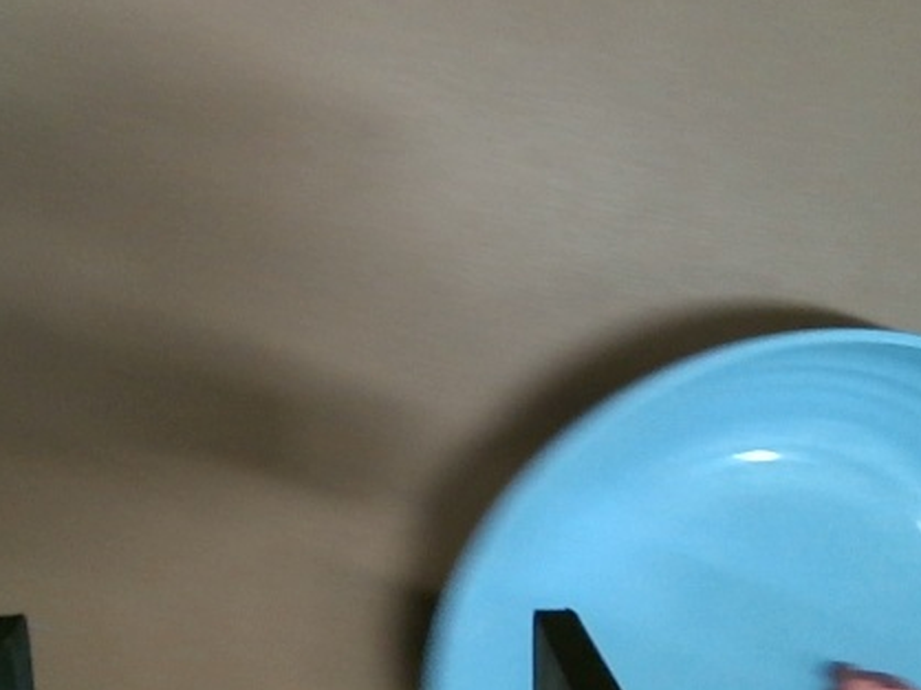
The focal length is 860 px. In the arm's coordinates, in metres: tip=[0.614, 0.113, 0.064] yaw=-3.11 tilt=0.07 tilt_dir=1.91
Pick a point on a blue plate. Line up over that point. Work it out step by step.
Blue plate: at (792, 505)
Where the gripper would land: (291, 489)
Offset right in the image ≈ 0.136 m
Offset up in the image ≈ -0.008 m
Image right, in the arm's axes = (cos(yaw), sin(yaw)) = (cos(-3.11), sin(-3.11)) = (-1.000, -0.032)
Image up, in the arm's axes = (-sin(yaw), cos(yaw)) = (0.032, -1.000)
Move = offset right × image right + offset up × image up = 0.136 × (-1.000, -0.032) + (-0.008) × (0.032, -1.000) = (-0.136, 0.004) m
Target = tip + move = (0.614, 0.113) + (-0.136, 0.004) = (0.478, 0.117) m
Length of the move = √((-0.136)² + 0.004²) = 0.136 m
Lined up before moving (within 0.02 m)? 0.136 ≥ 0.02, so no
